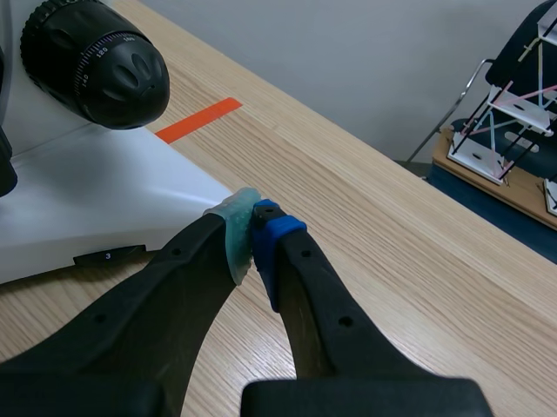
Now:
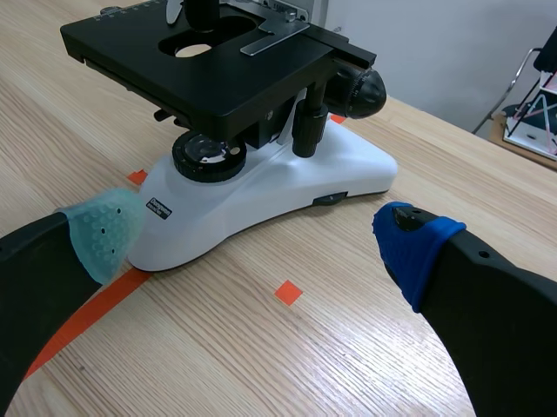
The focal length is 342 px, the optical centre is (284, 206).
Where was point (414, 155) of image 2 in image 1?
[294, 181]
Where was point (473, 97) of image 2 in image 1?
[424, 107]
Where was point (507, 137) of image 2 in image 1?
[452, 155]
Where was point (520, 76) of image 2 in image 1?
[471, 88]
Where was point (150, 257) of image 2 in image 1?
out of view
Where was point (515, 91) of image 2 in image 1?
[465, 104]
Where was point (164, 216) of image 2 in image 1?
out of view
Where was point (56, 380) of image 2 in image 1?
out of view
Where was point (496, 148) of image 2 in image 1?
[412, 177]
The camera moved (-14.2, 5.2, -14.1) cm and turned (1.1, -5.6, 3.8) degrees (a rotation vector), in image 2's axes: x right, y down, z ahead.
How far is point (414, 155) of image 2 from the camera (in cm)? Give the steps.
Same point in image 1: (294, 181)
Lens distortion: small
Corrected for the turn = (294, 181) rotated by (-1.1, 5.6, -3.8) degrees = (326, 186)
Shift in x = 326 − 414 = -88 px
Pixels from centre = 326 − 284 = 42 px
Depth = (focal length × move right − pixels from centre × move ahead) ÷ shift = (342 × (-14.2) − 42 × (-14.1)) ÷ (-88) = (-4856.4 − (-592.2)) ÷ (-88) = -4264.2 ÷ (-88) = 48.5 cm
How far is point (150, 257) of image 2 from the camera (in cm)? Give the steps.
Same point in image 1: out of view, so can't triangulate
Depth ≈ 29.4 cm
